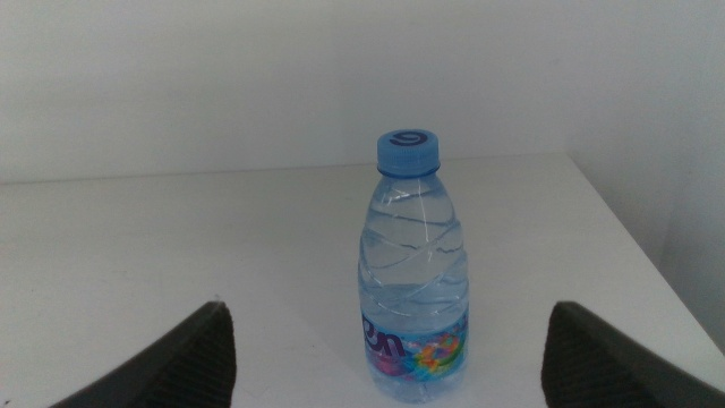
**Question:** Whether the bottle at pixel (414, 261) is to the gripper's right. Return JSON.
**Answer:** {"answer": true}

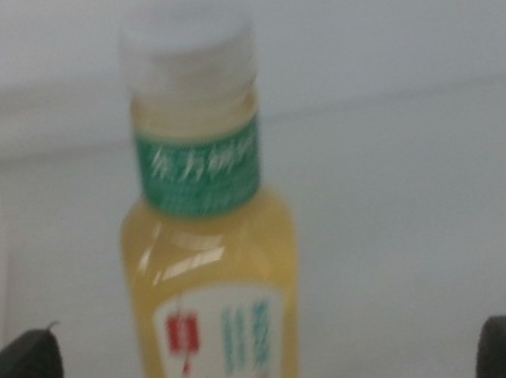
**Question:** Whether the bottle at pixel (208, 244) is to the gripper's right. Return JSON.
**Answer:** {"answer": false}

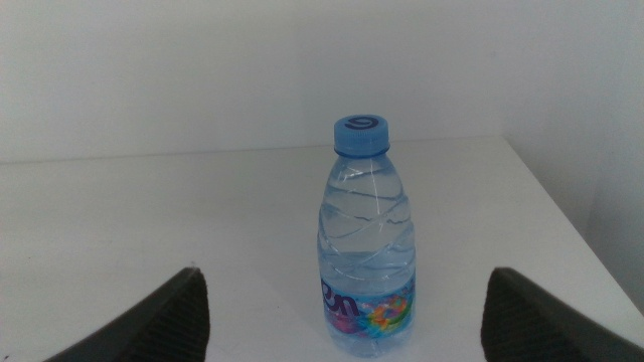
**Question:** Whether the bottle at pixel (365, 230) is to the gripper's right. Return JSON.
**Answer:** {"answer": true}

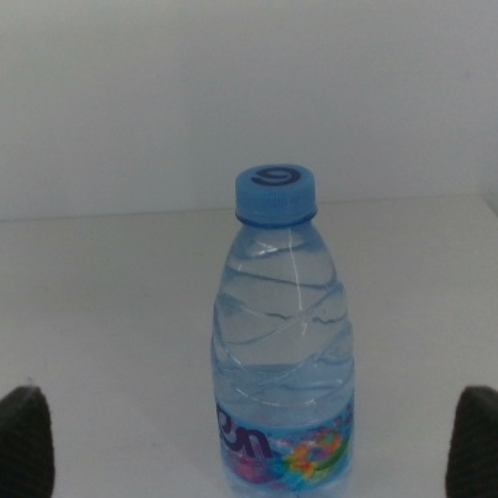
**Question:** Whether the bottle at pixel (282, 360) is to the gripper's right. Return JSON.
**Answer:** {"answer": true}

